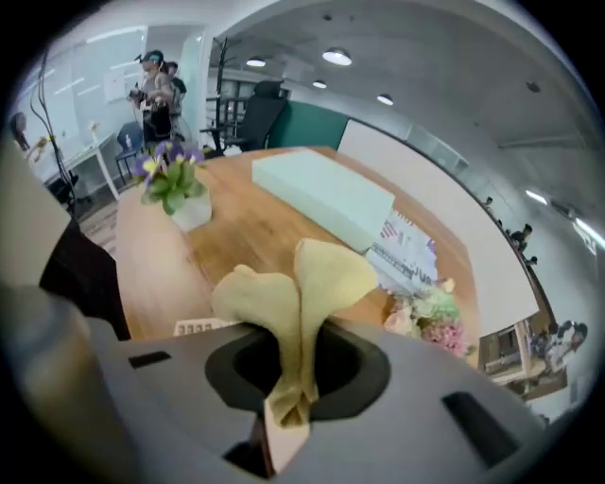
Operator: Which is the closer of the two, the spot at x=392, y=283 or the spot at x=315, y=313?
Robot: spot at x=315, y=313
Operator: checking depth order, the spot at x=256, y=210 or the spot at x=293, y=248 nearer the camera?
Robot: spot at x=293, y=248
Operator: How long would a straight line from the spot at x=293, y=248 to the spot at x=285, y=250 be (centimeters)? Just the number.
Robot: 1.8
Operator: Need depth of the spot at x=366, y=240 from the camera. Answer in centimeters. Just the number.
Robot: 27.0
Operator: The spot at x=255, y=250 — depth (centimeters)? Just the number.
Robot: 24.3
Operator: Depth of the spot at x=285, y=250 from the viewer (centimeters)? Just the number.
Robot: 25.7
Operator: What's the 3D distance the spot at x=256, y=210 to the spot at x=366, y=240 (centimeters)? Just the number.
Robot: 24.4
